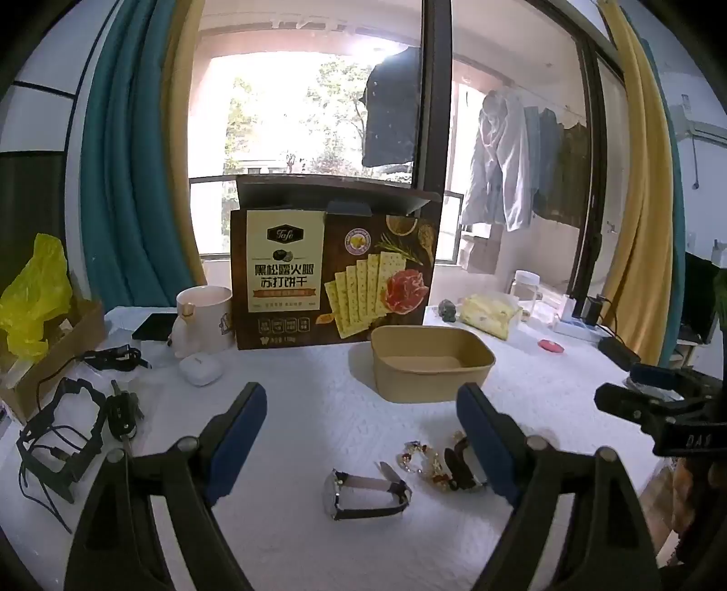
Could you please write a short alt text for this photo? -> A gripper reaches over a white table holding assorted small items, with a large window behind it.
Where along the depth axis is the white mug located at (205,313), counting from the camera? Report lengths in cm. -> 36.1 cm
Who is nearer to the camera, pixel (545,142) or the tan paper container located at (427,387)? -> the tan paper container located at (427,387)
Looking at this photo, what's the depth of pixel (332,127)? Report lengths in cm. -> 82.2 cm
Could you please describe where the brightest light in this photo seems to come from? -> The brightest light is daylight coming through the window at the back, which looks overexposed in places.
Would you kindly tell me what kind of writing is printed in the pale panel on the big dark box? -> The pale panel has Chinese characters printed on it, below a dark emblem.
